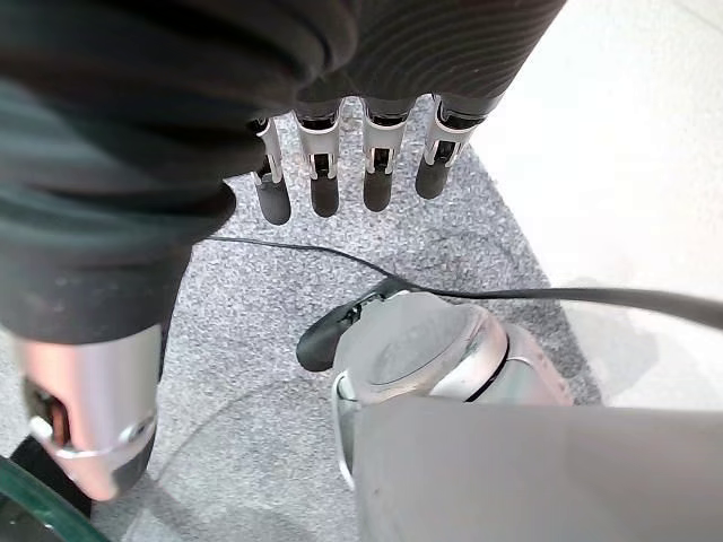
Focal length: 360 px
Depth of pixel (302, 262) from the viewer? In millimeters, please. 552 millimeters
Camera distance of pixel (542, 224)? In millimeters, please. 568 millimeters
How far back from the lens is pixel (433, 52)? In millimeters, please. 75 millimeters
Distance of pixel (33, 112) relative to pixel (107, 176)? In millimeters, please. 9 millimeters
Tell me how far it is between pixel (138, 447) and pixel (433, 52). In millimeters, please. 119 millimeters
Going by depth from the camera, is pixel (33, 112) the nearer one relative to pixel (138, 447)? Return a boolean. True
